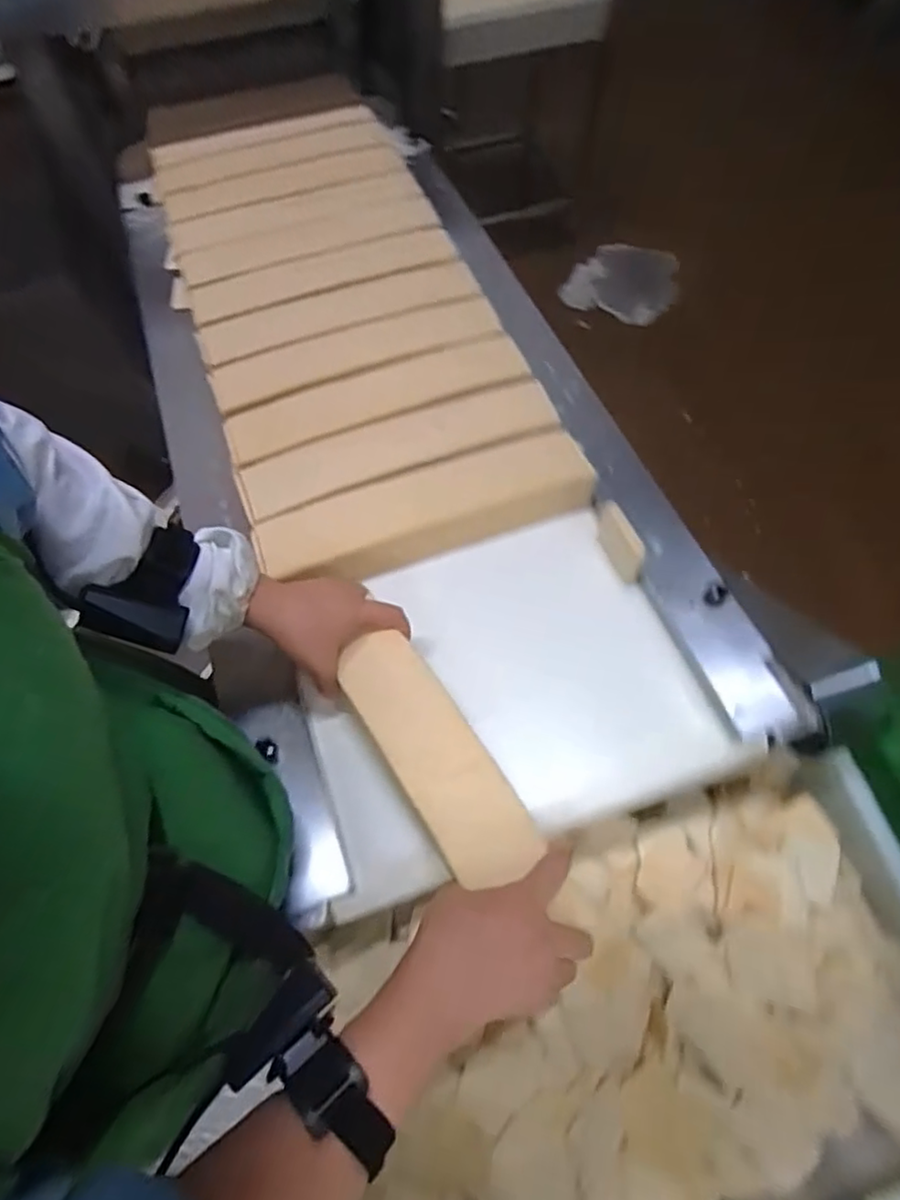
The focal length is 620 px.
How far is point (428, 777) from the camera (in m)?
0.52
